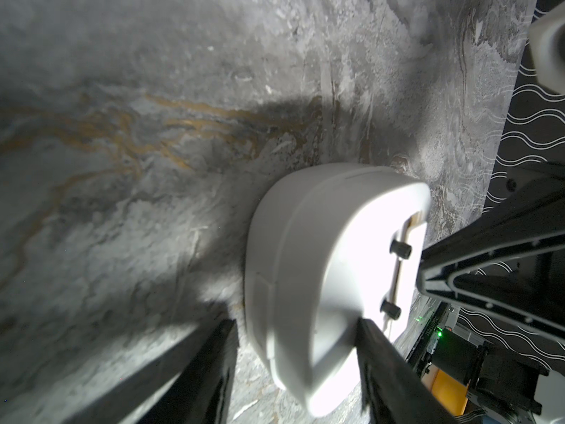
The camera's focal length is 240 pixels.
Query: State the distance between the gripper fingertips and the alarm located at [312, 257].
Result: Approximately 0.044 m
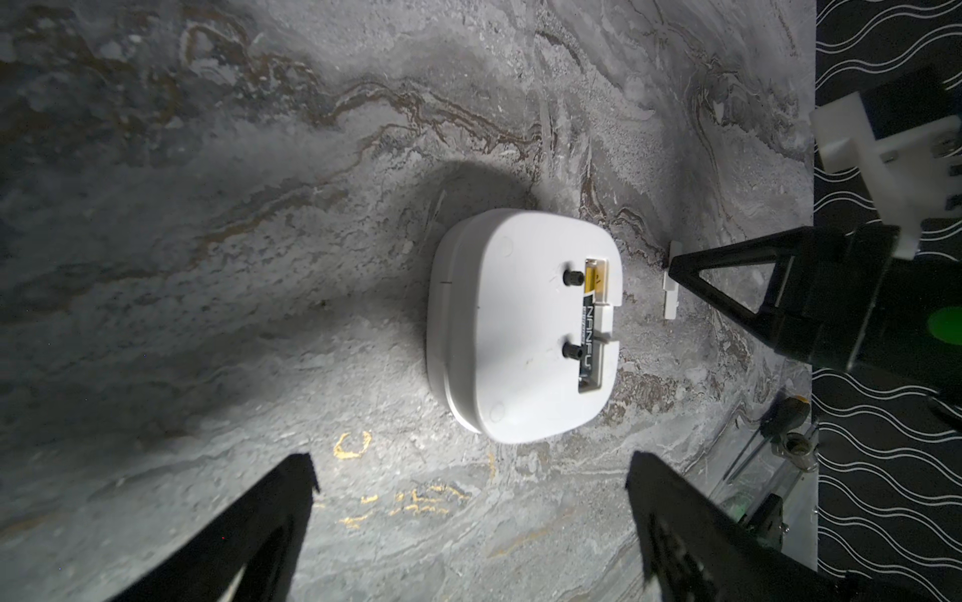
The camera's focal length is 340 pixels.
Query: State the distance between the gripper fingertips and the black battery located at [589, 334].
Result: Approximately 0.086 m
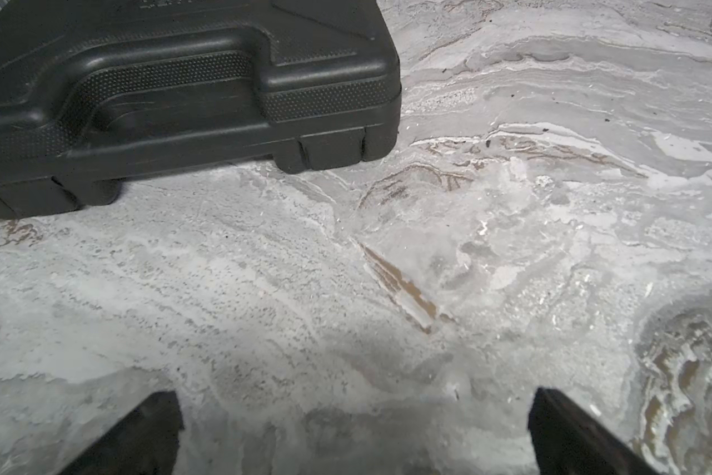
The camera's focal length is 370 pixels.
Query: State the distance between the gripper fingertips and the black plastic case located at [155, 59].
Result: Approximately 0.190 m
